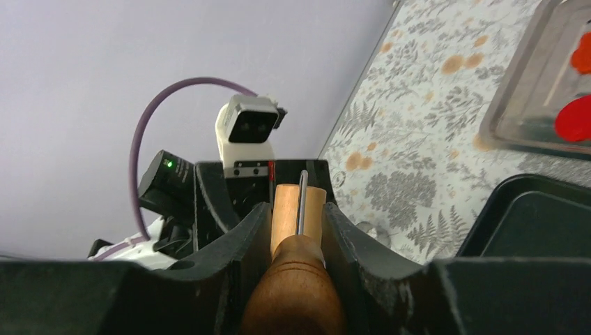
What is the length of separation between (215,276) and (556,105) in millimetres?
485

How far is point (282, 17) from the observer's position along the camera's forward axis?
0.74 m

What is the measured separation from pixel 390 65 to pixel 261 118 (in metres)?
0.52

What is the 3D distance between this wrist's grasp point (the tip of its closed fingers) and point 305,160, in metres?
0.17

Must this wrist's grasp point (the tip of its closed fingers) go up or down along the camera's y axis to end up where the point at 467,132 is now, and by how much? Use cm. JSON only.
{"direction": "up", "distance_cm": 7.9}

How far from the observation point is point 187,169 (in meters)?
0.32

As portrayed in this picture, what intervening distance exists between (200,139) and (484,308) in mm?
761

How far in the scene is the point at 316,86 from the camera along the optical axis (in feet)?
2.71

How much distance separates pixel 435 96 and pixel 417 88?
0.06 meters

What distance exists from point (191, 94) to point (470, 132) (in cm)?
58.1

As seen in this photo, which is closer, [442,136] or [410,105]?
[442,136]

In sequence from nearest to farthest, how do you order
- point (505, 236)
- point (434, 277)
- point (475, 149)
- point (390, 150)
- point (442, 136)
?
point (434, 277)
point (505, 236)
point (475, 149)
point (442, 136)
point (390, 150)

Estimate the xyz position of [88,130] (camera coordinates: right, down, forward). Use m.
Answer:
(-0.448, -0.086, 0.638)

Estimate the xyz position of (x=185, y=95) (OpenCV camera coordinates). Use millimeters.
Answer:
(-261, -174, 697)

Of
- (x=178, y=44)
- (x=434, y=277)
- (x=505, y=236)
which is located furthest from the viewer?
(x=178, y=44)

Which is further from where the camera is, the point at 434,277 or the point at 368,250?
the point at 368,250

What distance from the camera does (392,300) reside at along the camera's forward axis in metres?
0.05

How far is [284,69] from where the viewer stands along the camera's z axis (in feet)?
2.55

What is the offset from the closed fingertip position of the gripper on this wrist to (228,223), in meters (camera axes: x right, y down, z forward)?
(-0.053, 0.022, 0.082)

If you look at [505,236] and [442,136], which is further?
[442,136]

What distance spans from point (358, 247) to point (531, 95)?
462 mm

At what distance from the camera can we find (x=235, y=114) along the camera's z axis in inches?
10.73

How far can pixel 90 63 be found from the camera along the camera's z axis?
604 mm

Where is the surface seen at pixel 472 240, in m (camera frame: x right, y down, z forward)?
(0.223, 0.089, 0.382)

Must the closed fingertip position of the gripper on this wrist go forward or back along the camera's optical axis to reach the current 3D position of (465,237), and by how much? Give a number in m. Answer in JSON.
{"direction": "forward", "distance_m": 0.237}

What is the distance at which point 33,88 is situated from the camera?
1.904 feet

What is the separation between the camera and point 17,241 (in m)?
0.65
